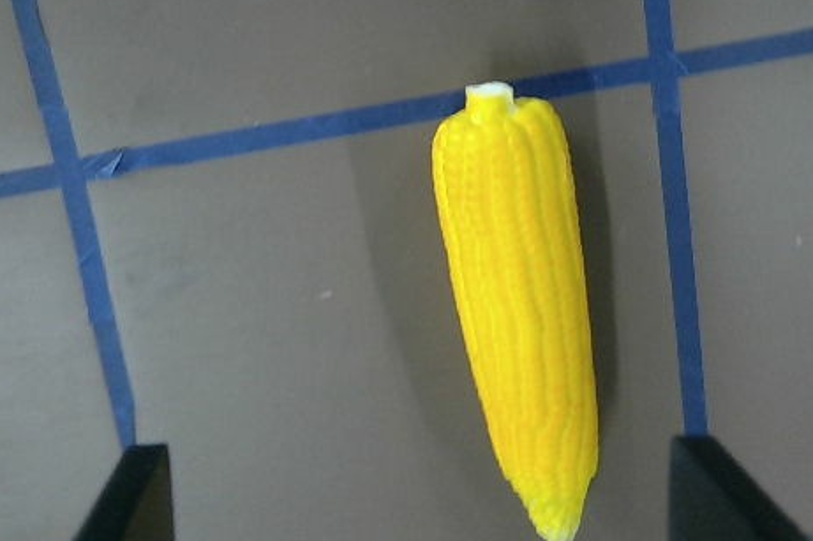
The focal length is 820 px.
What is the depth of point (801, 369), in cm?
34.5
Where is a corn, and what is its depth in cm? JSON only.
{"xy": [501, 159], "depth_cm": 27.9}
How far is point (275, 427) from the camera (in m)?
0.35
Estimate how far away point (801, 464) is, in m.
0.35
